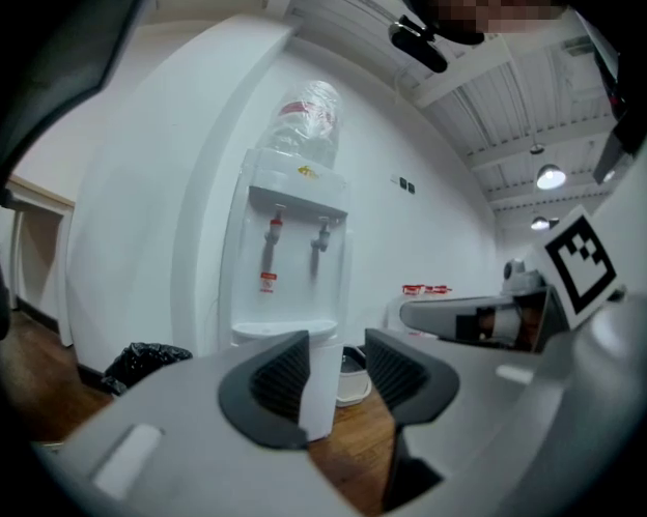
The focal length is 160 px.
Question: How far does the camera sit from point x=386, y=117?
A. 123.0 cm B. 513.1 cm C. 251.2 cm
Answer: A

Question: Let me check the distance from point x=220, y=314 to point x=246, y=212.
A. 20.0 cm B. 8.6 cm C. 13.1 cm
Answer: A

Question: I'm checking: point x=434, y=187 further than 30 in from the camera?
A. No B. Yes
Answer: B

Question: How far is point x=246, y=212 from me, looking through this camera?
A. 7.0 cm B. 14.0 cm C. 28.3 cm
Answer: C

